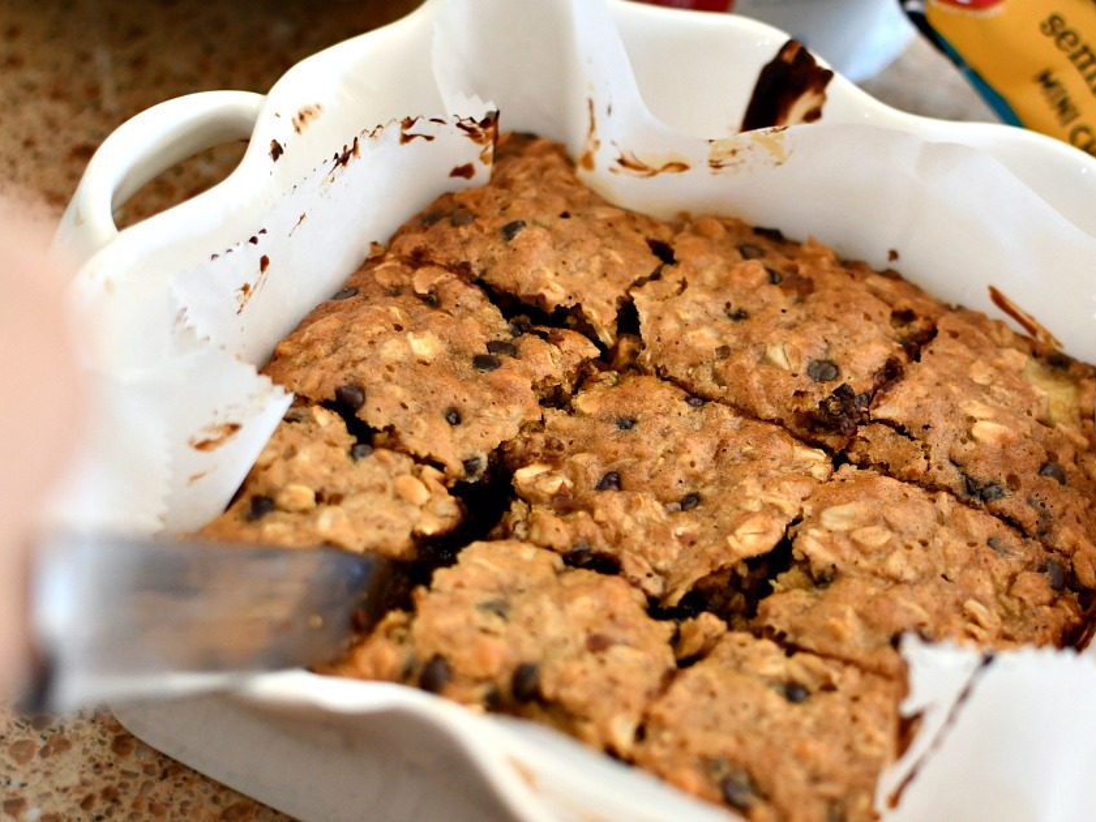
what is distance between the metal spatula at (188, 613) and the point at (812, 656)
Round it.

0.14 m

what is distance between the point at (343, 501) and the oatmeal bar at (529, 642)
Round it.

0.06 m

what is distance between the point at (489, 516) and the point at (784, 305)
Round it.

0.10 m

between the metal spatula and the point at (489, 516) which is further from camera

the point at (489, 516)

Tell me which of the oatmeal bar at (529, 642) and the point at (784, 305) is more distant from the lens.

the point at (784, 305)

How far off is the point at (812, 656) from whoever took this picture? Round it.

0.42 m

